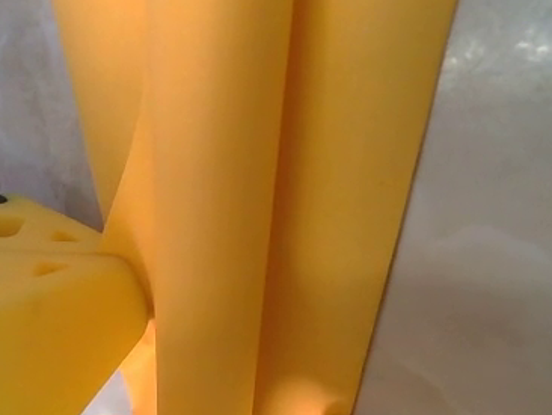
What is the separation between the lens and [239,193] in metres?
0.076

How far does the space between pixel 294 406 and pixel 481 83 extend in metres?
0.054

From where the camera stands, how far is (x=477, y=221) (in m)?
0.067

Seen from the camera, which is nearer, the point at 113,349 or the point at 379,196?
the point at 379,196

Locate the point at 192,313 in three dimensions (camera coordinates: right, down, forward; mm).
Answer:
(-12, 15, 83)

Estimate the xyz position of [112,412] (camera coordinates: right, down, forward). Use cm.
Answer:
(-4.0, 5.0, 13.9)

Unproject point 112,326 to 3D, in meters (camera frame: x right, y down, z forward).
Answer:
(-0.027, 0.020, 0.096)

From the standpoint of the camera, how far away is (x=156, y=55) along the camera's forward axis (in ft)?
0.243

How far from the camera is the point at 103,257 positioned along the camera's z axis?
0.100 meters

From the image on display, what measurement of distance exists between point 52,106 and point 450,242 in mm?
88

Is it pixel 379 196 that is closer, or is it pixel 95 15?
pixel 379 196

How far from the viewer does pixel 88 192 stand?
121 mm

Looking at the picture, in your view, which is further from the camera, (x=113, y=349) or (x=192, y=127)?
(x=113, y=349)

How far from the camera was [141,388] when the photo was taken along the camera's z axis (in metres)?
0.112

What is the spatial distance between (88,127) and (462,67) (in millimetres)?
73

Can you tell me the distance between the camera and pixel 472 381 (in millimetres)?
73

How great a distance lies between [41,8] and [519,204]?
3.73 inches

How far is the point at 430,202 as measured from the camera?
7.0cm

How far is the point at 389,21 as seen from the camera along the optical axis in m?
0.065

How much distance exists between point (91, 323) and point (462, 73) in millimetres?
65
